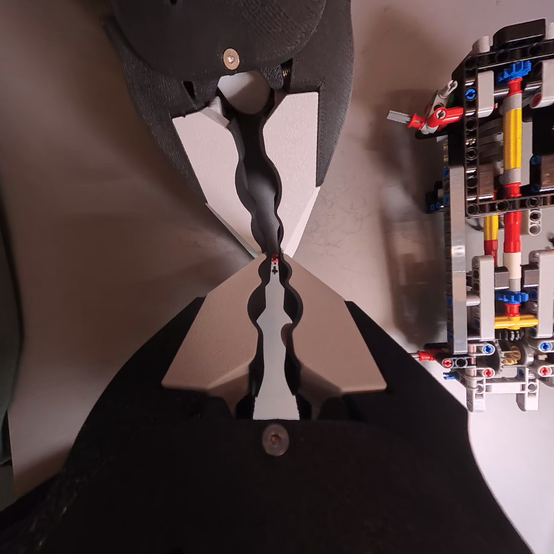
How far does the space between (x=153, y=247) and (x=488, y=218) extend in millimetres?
232

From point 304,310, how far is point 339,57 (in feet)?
0.318

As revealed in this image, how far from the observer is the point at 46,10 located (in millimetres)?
160

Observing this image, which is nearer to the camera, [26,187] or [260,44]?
[260,44]

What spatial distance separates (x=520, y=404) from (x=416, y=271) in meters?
0.112

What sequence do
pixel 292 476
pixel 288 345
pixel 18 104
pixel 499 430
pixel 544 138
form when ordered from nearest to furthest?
1. pixel 292 476
2. pixel 288 345
3. pixel 544 138
4. pixel 18 104
5. pixel 499 430

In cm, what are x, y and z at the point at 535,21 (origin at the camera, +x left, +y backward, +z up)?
(-13.4, -12.1, 13.3)

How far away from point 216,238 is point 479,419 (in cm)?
26.2

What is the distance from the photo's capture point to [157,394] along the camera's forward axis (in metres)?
0.062

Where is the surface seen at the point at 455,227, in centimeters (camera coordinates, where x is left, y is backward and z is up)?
(-10.8, -14.1, 3.0)

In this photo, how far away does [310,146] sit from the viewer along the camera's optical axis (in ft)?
0.356

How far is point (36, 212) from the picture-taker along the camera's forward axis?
0.538ft

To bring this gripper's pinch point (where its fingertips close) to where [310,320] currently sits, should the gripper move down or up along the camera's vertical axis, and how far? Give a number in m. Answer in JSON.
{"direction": "down", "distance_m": 0.030}

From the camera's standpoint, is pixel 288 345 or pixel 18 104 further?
pixel 18 104

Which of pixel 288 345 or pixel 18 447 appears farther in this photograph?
pixel 18 447

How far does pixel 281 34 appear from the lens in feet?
0.266

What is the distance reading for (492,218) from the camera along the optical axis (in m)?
0.153

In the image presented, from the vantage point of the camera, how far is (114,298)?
17.0cm

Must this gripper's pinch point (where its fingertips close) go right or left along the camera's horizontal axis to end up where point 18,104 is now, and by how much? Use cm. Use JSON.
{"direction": "left", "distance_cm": 17.9}

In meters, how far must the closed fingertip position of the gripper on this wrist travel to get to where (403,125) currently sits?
0.146

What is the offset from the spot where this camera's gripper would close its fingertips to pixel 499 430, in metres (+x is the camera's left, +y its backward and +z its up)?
(-0.188, -0.043, -0.144)

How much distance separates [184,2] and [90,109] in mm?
137

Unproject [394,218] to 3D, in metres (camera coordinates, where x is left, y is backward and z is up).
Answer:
(-0.093, -0.184, 0.046)

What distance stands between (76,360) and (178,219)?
5.01 inches

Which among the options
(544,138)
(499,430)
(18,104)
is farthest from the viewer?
(499,430)

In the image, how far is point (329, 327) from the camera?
0.082 meters

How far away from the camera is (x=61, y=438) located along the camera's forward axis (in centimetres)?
17.0
